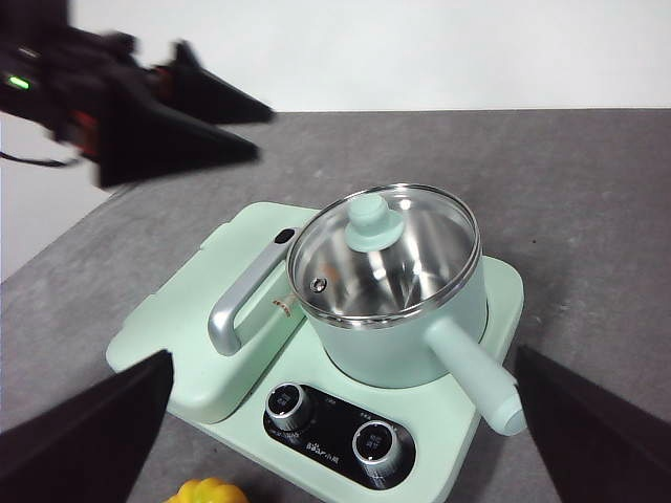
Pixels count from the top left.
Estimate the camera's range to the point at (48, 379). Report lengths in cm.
59.3
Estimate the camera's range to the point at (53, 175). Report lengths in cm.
95.9
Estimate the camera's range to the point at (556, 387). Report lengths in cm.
10.0
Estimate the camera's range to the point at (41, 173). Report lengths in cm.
95.8
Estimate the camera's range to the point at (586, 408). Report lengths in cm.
9.0
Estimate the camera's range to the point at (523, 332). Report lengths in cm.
44.9
